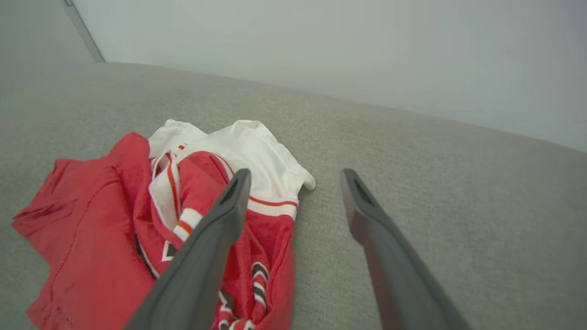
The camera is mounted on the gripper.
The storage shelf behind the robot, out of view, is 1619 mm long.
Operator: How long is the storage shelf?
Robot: The storage shelf is 1619 mm long.
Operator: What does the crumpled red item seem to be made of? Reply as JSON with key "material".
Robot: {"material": "fabric"}
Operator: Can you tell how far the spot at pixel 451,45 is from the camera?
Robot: About 41.4 centimeters.
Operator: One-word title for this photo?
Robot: Laundry
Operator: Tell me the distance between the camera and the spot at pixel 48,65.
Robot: The depth is 67.7 centimeters.
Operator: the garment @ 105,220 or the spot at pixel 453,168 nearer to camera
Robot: Going with the garment @ 105,220.
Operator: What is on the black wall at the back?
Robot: The wall at the back is pale, not black, and nothing is visible hanging on it.
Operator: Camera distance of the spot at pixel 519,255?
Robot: About 18.3 centimeters.
